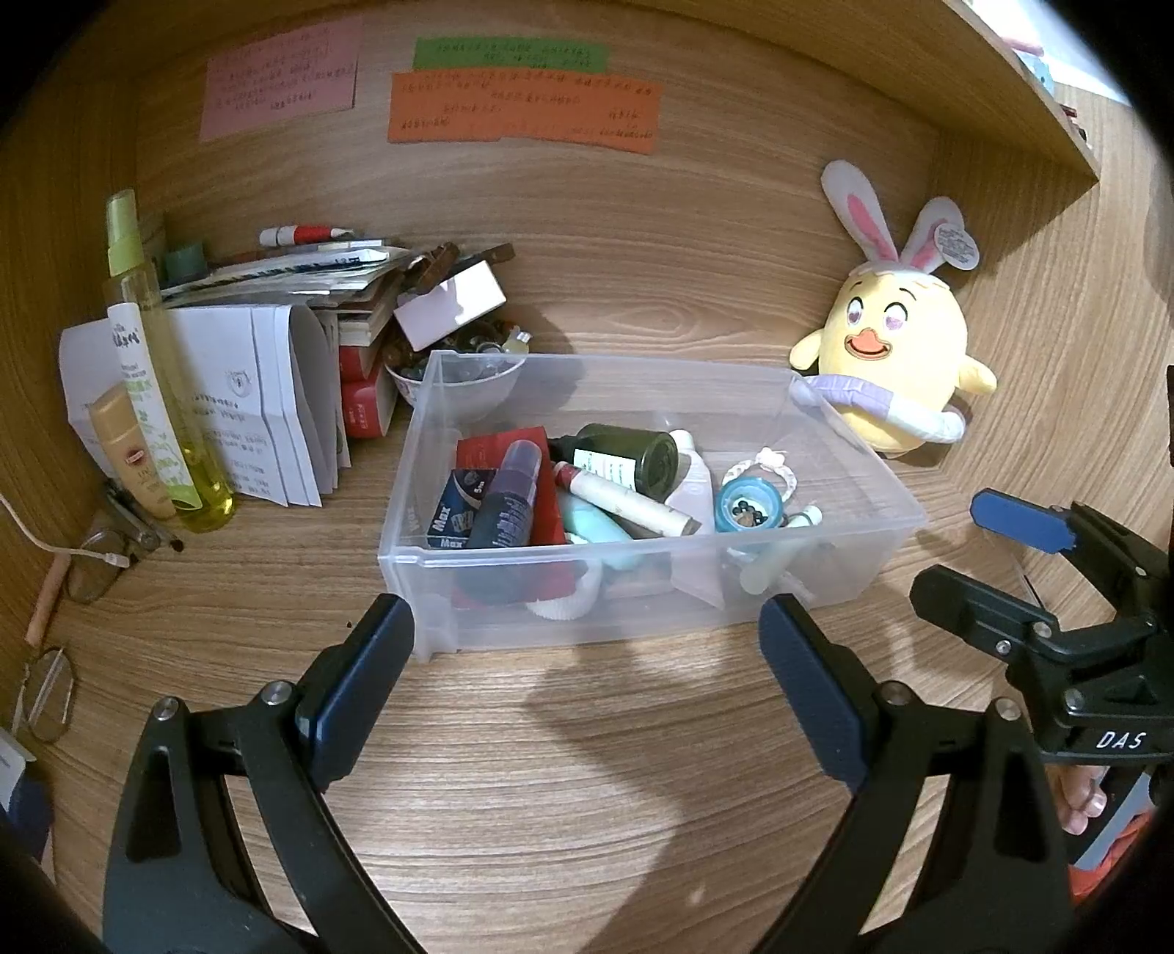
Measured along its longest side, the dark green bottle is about 6.2 centimeters.
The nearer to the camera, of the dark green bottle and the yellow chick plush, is the dark green bottle.
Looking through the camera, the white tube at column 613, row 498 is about 23.7 centimeters away.
